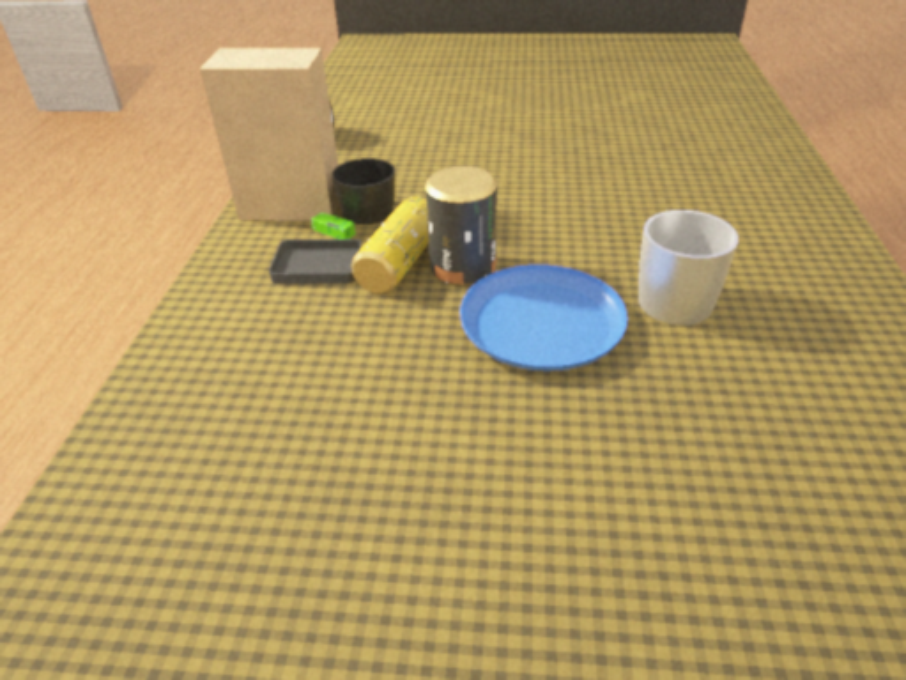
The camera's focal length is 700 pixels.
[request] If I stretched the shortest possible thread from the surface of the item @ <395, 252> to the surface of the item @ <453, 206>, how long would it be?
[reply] 9 mm
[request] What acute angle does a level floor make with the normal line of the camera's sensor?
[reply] 40°
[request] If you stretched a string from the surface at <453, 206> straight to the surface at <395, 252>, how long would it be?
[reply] 84 mm
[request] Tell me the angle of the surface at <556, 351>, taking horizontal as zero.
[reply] 0°
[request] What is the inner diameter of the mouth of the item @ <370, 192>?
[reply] 74 mm
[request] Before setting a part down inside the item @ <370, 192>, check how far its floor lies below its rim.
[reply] 54 mm
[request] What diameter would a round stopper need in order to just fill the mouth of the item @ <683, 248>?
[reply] 81 mm
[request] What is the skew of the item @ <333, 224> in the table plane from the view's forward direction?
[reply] 55°
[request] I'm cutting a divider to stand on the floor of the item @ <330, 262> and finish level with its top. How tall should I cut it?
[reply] 12 mm
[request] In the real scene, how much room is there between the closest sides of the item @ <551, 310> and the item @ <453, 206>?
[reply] 11 mm
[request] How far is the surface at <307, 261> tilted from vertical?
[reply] 90°
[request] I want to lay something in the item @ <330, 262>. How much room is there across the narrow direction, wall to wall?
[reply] 69 mm
